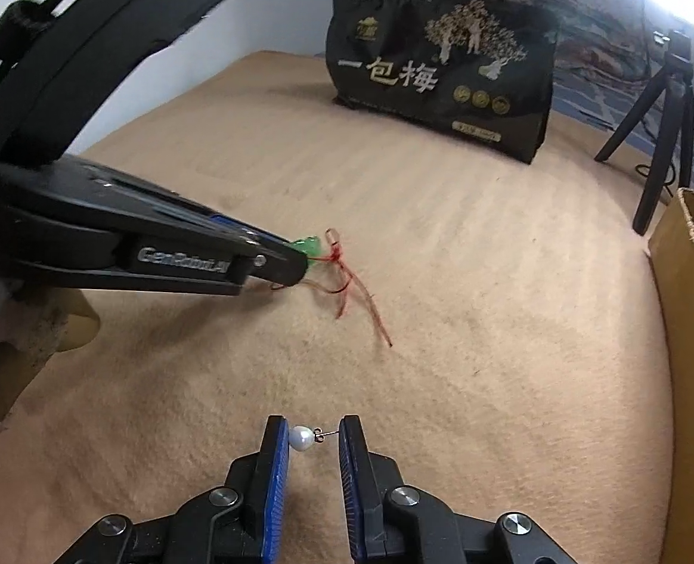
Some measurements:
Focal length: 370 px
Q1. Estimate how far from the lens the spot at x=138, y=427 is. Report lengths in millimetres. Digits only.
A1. 140

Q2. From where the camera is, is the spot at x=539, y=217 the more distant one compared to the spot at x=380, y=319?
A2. Yes

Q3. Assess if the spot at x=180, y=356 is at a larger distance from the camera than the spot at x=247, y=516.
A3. Yes

